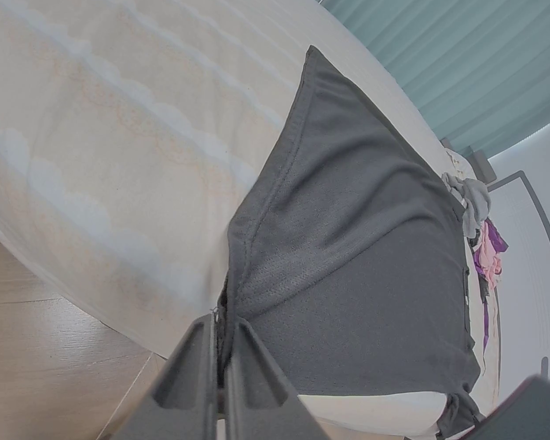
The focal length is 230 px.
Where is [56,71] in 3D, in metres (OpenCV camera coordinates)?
(-0.121, -0.087, 0.076)

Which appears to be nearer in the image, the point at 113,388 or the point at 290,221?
the point at 290,221

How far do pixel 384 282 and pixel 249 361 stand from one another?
16.5 cm

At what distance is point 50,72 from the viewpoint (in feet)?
0.240

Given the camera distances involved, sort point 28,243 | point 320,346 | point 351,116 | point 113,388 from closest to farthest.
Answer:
point 28,243 < point 320,346 < point 351,116 < point 113,388

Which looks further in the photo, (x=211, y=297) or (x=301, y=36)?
(x=301, y=36)

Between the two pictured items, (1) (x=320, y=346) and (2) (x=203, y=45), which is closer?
(1) (x=320, y=346)

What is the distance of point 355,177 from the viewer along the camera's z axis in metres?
0.213

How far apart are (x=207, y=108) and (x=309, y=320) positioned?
0.505 ft

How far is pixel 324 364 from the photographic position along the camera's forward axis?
14.0 cm

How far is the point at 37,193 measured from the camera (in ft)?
0.226

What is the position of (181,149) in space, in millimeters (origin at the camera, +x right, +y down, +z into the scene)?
(-52, -40, 118)

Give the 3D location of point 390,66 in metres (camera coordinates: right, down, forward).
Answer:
(0.838, -1.001, 1.322)

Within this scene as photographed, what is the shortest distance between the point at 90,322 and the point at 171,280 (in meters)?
0.426

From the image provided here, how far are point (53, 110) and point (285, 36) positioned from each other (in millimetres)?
350

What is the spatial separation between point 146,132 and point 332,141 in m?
0.163

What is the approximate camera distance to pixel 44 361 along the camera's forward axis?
0.823ft

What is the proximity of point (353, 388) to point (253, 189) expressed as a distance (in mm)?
167

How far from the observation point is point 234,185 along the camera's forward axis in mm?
134

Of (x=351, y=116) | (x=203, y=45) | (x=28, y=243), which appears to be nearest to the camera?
(x=28, y=243)

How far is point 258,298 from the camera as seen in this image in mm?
117

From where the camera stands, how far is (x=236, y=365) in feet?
0.215

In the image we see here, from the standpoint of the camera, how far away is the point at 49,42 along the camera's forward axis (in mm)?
73
